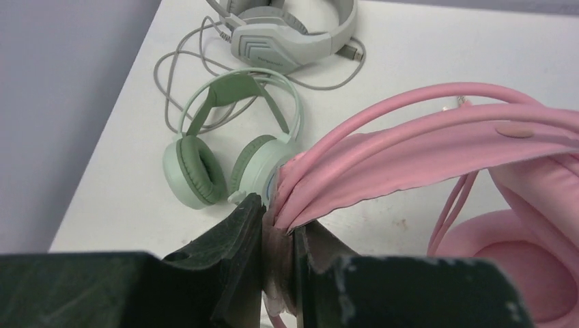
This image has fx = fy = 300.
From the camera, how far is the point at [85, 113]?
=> approximately 51.8 cm
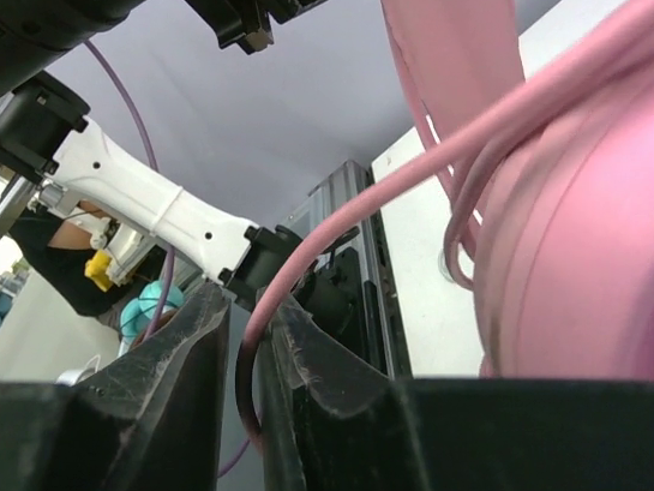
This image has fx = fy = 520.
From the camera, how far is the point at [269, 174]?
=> approximately 79.6 cm
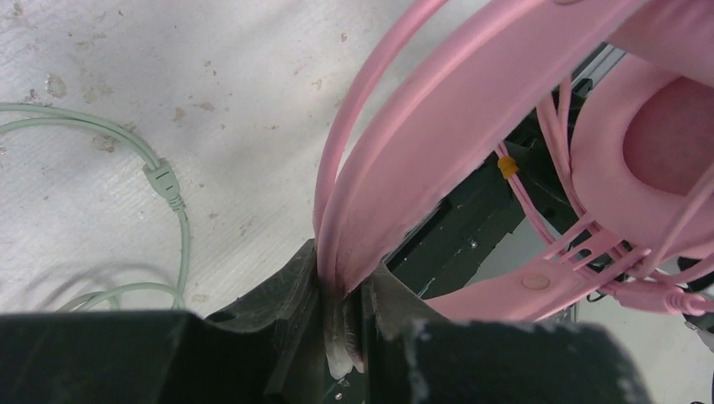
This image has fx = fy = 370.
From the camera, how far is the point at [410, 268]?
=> approximately 40.2 cm
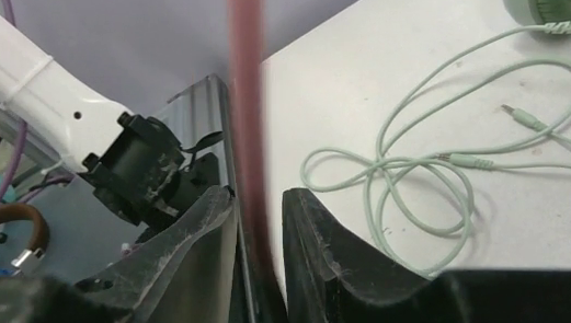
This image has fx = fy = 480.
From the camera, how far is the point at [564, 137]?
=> approximately 35.7 cm
